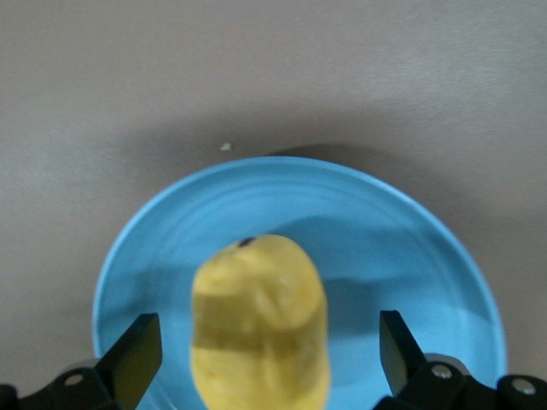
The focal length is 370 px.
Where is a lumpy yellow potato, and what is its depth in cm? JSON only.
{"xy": [261, 321], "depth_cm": 14.6}
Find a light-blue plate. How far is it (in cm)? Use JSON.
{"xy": [407, 270], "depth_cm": 17.5}
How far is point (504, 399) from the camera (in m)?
0.095
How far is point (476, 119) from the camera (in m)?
0.165
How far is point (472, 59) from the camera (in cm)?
16.1
